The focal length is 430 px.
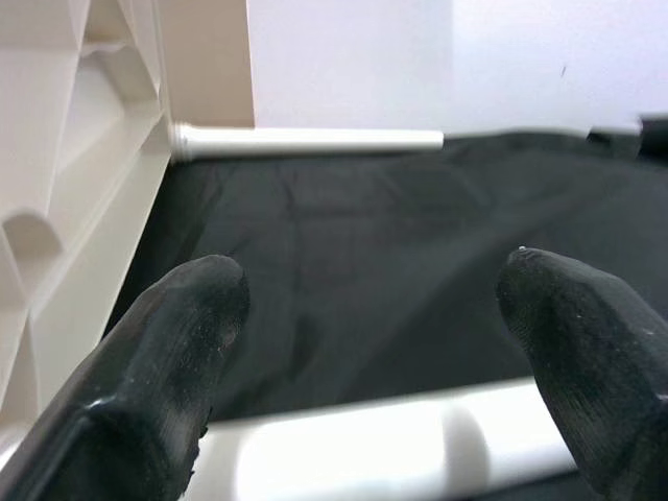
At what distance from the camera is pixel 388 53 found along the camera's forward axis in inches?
25.58

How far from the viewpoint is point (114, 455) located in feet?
0.184

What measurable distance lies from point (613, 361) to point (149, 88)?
396mm

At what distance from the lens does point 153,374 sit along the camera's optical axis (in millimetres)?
60

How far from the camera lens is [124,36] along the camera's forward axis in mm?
279

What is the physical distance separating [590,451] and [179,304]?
72 millimetres

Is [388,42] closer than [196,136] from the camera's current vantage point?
No

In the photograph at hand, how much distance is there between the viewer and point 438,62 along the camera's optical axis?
2.184 ft

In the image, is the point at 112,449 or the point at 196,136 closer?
the point at 112,449

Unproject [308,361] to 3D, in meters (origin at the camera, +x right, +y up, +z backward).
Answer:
(-0.017, -0.064, -0.240)

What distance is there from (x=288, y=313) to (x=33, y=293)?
0.538 ft

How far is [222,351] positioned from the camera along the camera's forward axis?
8.1 centimetres

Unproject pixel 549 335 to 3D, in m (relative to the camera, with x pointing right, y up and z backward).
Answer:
(0.039, -0.016, -0.078)

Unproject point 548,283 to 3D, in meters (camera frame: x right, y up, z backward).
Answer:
(0.039, -0.007, -0.080)

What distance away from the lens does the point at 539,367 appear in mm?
84

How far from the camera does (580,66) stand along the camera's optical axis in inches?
28.00

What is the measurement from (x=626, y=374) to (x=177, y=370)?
2.59 inches

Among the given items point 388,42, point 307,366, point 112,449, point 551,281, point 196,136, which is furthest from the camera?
point 388,42

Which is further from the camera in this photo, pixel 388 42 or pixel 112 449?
pixel 388 42

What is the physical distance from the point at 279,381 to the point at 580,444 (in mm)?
175

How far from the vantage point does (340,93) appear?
65.3cm

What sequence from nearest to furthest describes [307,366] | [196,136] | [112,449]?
[112,449] → [307,366] → [196,136]

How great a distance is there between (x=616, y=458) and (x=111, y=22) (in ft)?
1.040
